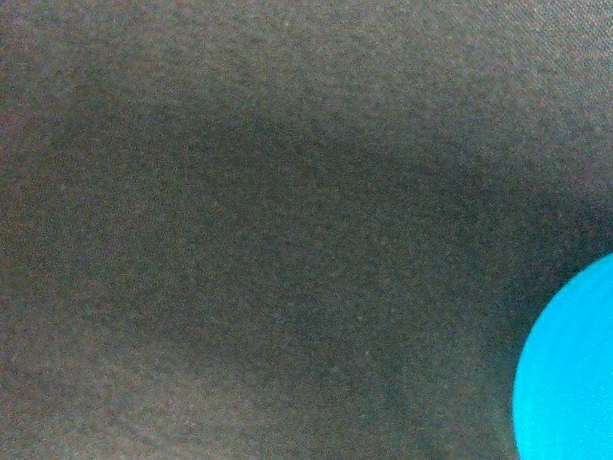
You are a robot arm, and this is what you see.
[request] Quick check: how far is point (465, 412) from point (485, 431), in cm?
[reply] 0.5 cm.
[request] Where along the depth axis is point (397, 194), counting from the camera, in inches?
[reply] 4.3 in.
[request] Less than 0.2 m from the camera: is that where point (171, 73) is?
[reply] Yes.
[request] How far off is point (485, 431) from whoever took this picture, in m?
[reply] 0.110 m.
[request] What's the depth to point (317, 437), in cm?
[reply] 11.1 cm.
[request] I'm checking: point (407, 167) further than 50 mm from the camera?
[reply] Yes.
